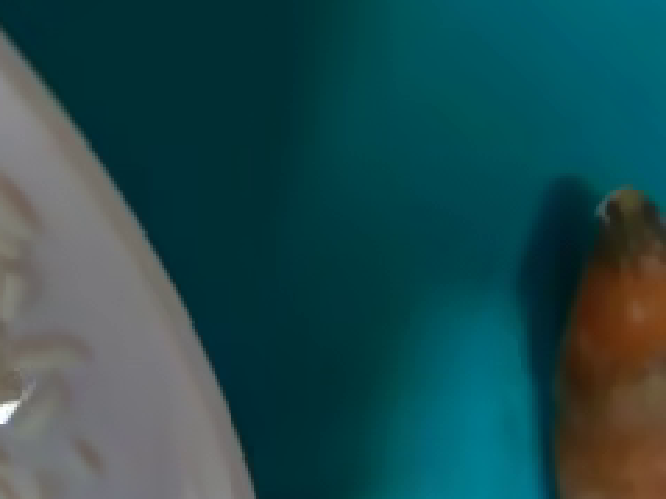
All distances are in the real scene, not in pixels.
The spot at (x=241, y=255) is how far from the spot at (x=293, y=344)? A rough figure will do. 1 centimetre.
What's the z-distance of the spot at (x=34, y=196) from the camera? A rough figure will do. 7 centimetres.
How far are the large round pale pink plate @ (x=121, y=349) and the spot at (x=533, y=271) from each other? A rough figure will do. 4 centimetres.
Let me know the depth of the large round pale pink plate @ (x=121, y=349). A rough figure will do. 8 centimetres.
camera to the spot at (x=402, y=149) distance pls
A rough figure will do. 8 centimetres.
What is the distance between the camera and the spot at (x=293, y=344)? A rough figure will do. 9 centimetres.
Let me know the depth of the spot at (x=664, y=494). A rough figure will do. 7 centimetres.
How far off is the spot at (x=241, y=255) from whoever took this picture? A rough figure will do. 8 centimetres.
